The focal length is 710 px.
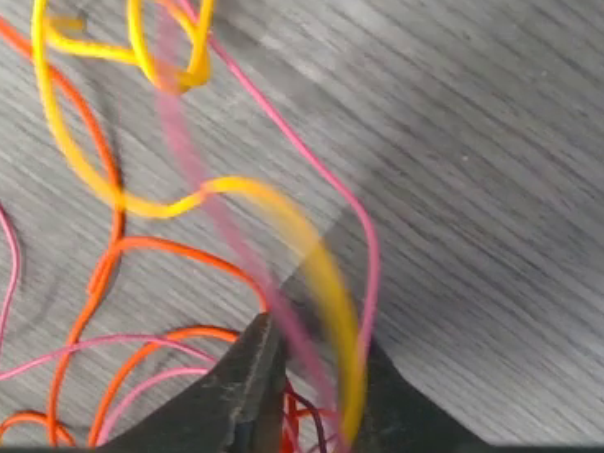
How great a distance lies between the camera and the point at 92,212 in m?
0.154

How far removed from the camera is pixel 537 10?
11.7cm

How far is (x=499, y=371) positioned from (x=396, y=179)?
4.7 cm

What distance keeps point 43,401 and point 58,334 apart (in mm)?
23

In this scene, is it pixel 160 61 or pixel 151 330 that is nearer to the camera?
pixel 160 61

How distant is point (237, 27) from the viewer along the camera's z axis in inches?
5.12

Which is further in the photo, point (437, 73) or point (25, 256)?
point (25, 256)

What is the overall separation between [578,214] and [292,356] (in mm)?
65

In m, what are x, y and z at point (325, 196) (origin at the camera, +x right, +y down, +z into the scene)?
(0.005, -0.006, 0.139)

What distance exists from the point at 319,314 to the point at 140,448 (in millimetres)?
73

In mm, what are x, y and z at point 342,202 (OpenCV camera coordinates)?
(8, -5, 139)

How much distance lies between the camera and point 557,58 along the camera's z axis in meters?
0.119

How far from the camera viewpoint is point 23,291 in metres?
0.167

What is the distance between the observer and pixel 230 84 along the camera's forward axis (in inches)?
5.30

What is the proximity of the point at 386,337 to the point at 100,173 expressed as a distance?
0.069m

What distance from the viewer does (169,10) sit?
0.431 feet

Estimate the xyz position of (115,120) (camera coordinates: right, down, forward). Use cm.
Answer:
(-3.7, -2.1, 14.3)

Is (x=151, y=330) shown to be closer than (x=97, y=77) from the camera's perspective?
No

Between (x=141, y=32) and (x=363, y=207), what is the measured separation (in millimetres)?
53

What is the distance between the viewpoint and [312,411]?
6.06 inches

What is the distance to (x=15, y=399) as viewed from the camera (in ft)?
0.598
